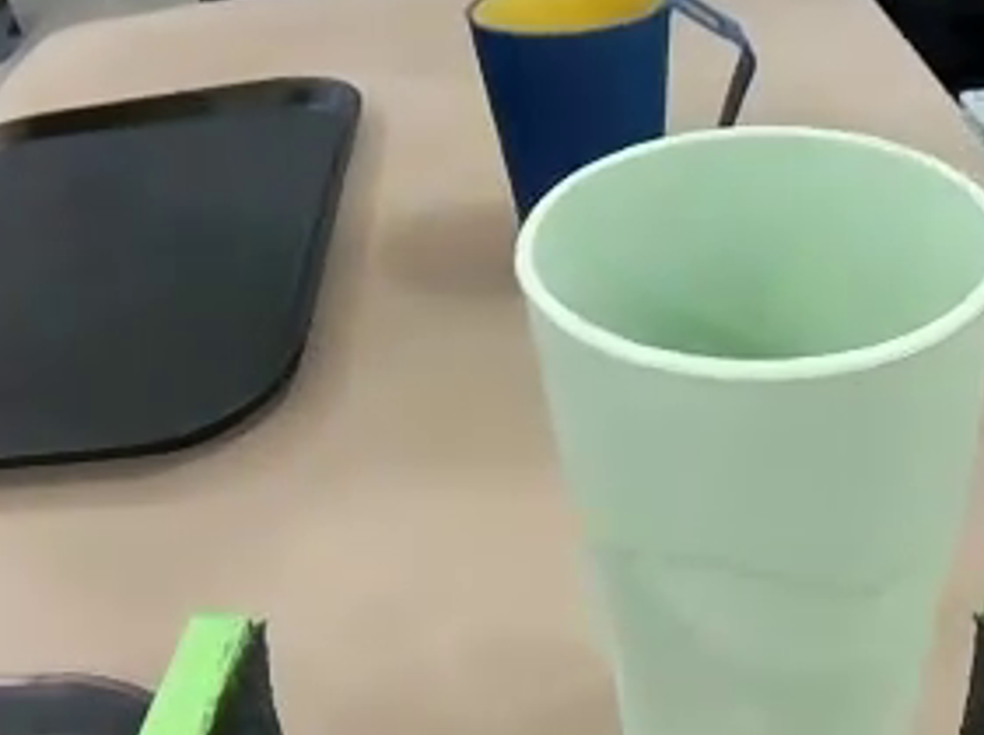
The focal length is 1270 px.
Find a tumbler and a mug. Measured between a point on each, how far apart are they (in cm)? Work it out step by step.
Tumbler: pixel (765, 477), depth ≈ 20.2 cm
Mug: pixel (572, 78), depth ≈ 45.3 cm
Difference in the image plane ≈ 11.3 cm
Depth difference = 45.3 - 20.2 = 25.1 cm
Straight-line distance = √(difference in the image plane² + depth difference²) = √(11.3² + 25.1²) = 27.5 cm
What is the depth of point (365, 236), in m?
0.571
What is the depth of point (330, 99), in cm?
69.8
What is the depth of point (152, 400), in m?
0.468
